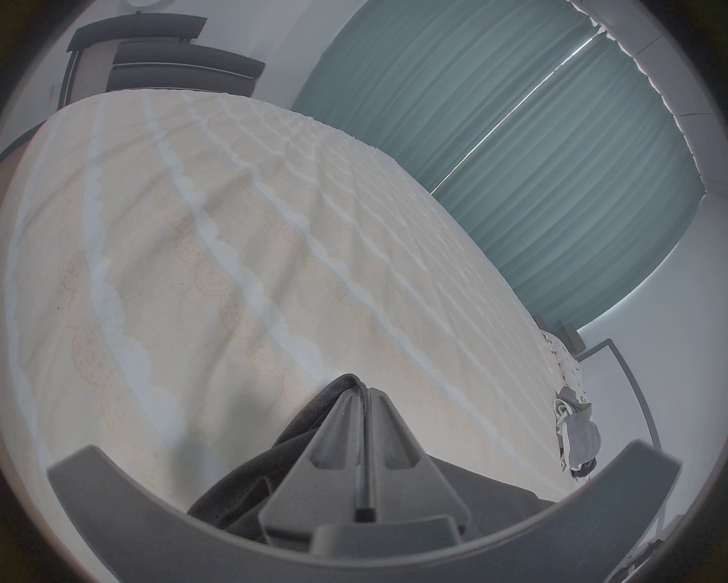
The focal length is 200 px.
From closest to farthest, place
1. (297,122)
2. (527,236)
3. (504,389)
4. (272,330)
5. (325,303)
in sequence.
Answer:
(272,330), (325,303), (504,389), (297,122), (527,236)

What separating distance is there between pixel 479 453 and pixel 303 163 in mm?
426

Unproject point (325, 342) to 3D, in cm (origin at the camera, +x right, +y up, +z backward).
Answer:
(-2.5, -3.3, -12.6)

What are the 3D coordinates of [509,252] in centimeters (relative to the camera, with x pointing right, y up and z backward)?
(110.0, 28.9, -125.8)

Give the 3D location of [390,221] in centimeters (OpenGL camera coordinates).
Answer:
(4.6, 11.8, -32.0)

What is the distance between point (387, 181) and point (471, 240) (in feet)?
2.21

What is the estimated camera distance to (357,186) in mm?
333

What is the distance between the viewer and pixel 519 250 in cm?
121.1

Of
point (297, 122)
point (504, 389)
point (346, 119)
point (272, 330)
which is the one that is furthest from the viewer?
point (346, 119)

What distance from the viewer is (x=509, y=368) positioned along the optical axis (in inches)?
11.76

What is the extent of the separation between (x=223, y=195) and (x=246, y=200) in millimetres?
21

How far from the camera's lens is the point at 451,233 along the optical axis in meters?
0.66

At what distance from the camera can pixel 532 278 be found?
4.050 ft

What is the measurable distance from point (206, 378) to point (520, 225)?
1694 mm

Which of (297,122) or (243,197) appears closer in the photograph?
(243,197)

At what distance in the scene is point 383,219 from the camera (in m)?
0.31

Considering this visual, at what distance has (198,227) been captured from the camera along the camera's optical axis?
0.11 meters

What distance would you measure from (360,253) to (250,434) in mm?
181

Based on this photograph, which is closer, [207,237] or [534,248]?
[207,237]

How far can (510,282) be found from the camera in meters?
1.34

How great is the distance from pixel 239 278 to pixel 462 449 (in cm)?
22.5

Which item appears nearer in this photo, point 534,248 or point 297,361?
point 297,361

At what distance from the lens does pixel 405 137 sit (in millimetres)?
1242
